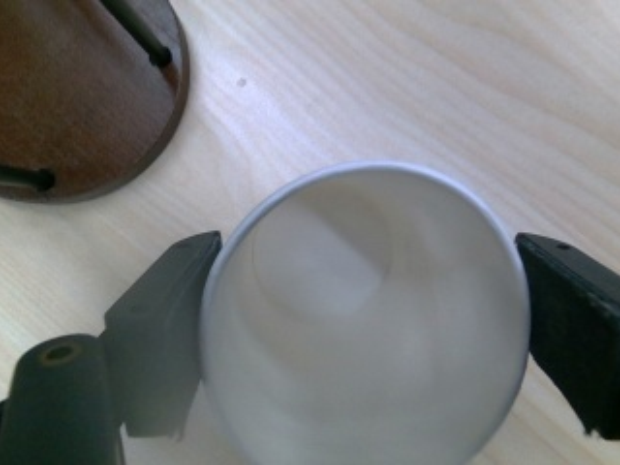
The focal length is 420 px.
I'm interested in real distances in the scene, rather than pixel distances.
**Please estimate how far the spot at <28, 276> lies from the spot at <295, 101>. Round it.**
Approximately 13 centimeters.

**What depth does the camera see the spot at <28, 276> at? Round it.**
Estimated at 17 centimeters.

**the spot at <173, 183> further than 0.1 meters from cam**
yes

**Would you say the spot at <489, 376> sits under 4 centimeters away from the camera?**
no

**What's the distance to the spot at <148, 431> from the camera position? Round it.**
Somewhere near 7 centimeters.

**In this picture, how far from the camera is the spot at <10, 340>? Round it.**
The camera is 17 centimeters from the spot at <10, 340>.

